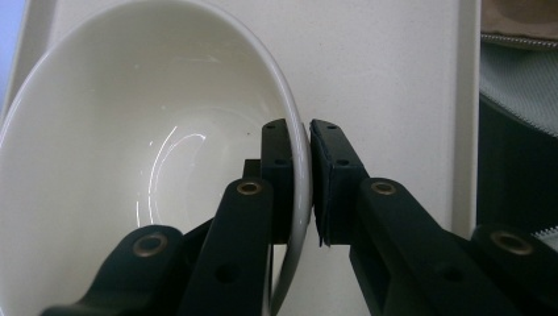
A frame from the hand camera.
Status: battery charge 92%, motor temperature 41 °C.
**Checking: how far is the cream bowl located at <152, 152> from my camera right now? Use a full sentence.**
From where the picture was taken, the cream bowl located at <152, 152> is about 0.148 meters away.

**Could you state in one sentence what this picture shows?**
The picture shows a close view of a black gripper at the rim of an empty cream bowl on a pale tray.

**Say how much deeper point <324, 87> sits than point <46, 138>. Use a full sentence.**
Subtracting the depth of point <46, 138> from that of point <324, 87> gives 0.056 meters.

**What's the 3D distance the cream bowl located at <152, 152> to point <46, 138>? Use a full sentence.**
The straight-line distance between the cream bowl located at <152, 152> and point <46, 138> is 0.043 meters.

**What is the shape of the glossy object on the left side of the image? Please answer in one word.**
Round

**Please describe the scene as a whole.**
A black two-fingered gripper has its jaws on either side of the rim of a glossy cream bowl. The bowl rests on a pale tray with a raised edge. Dark and grey material, including what looks like a zip, is visible beyond the tray on the right.

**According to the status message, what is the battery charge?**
92%

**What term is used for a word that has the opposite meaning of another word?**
A word with the opposite meaning of another is called an antonym.

